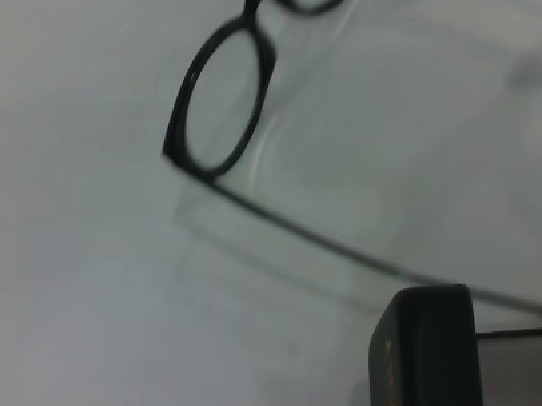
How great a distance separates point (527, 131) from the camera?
30.7 centimetres

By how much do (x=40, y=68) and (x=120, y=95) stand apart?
52 millimetres

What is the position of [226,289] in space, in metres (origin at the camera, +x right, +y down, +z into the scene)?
(-0.018, 0.034, 0.319)

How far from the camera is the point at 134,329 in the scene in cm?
32.4

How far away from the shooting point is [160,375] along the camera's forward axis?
31.3 centimetres

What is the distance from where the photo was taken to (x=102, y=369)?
12.68 inches

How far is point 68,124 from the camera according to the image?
14.89 inches

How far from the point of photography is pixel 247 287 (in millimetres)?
316

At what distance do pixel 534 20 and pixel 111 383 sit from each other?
8.59 inches

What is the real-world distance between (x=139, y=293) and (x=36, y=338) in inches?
1.93

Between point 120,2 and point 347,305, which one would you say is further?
point 120,2

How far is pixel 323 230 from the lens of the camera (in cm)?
31.6

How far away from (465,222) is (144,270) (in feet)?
0.423

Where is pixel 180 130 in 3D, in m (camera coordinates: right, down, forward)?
(-0.040, -0.032, 0.357)

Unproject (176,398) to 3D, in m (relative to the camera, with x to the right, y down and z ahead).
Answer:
(-0.036, 0.074, 0.307)

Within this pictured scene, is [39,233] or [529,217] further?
[39,233]

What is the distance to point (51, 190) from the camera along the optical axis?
366mm

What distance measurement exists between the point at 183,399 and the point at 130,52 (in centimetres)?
16.9

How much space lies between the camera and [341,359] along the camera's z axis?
0.293 metres

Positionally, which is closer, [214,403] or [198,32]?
[214,403]
